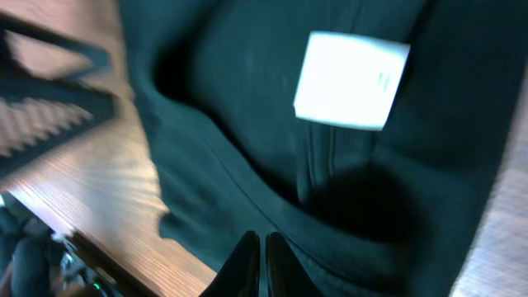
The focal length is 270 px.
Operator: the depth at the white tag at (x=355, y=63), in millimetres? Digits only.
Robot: 130
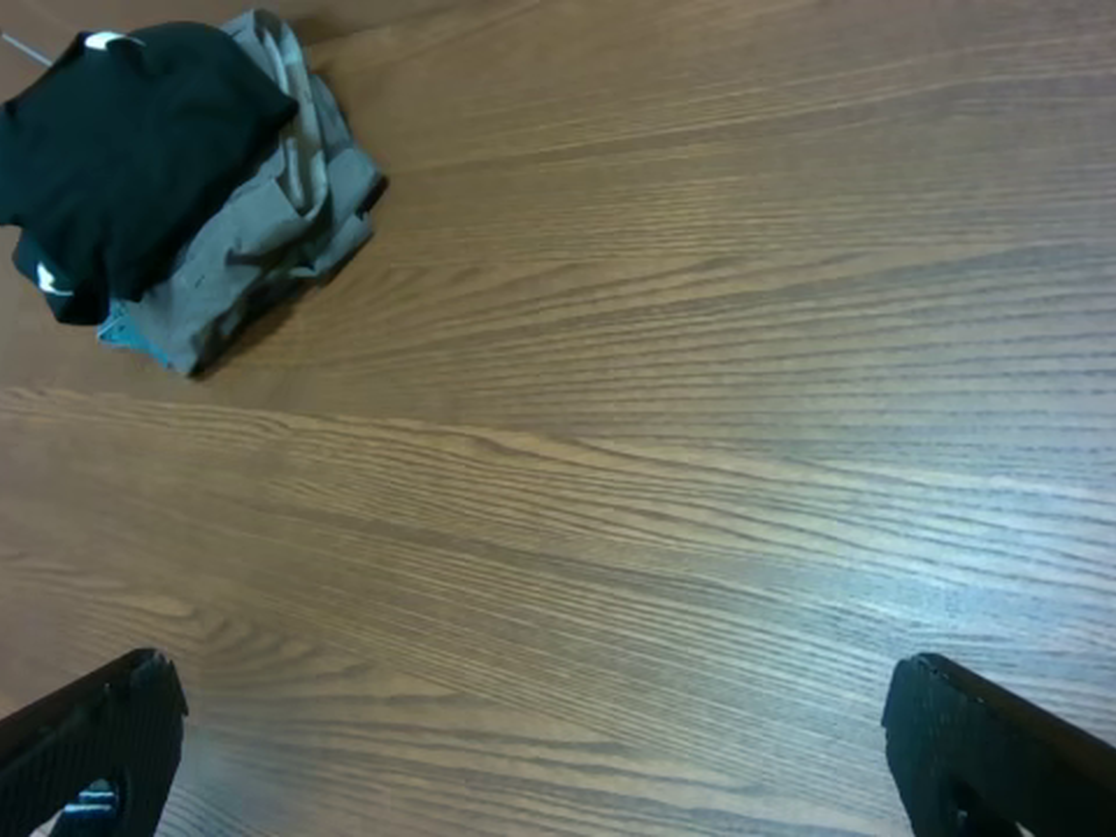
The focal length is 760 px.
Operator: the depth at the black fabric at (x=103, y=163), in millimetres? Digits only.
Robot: 540
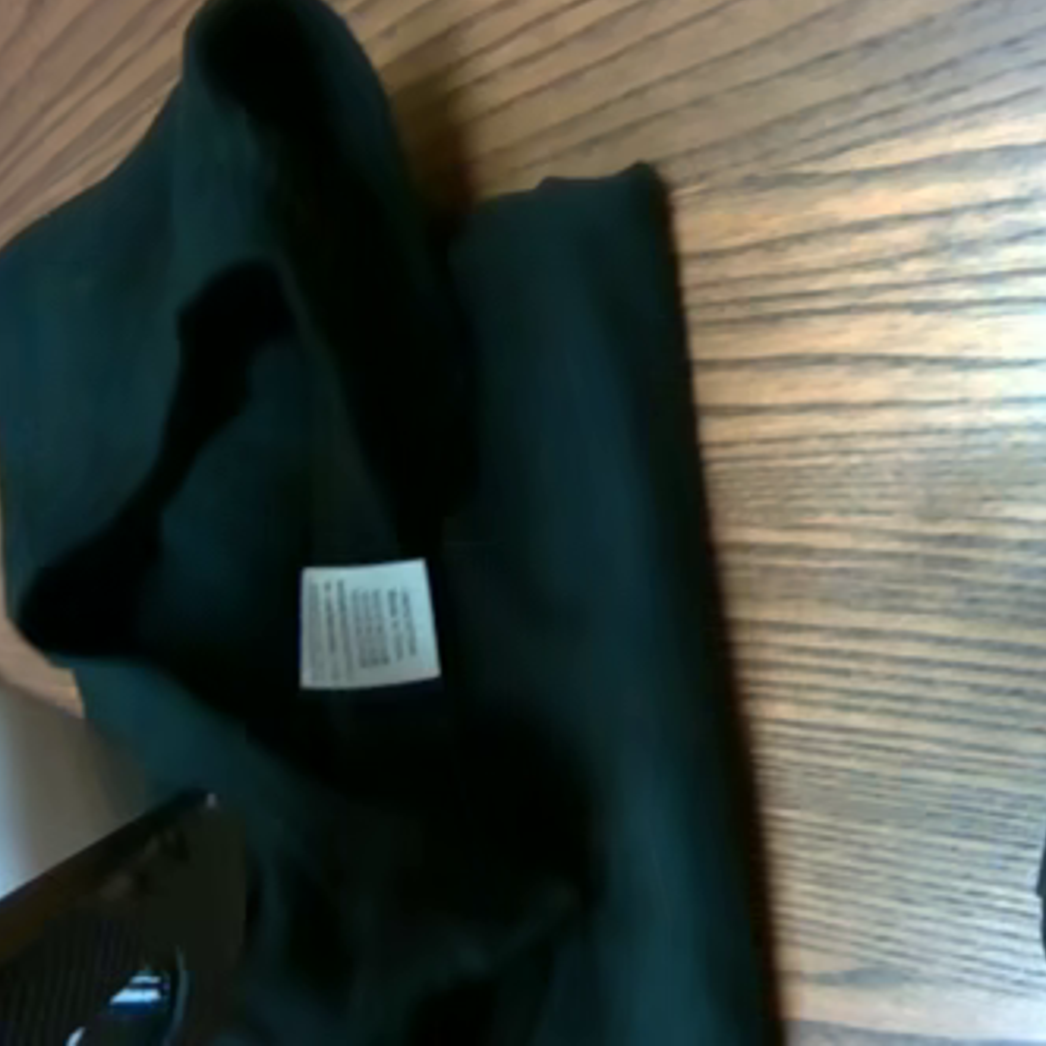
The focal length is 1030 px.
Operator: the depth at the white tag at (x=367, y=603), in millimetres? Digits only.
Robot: 236
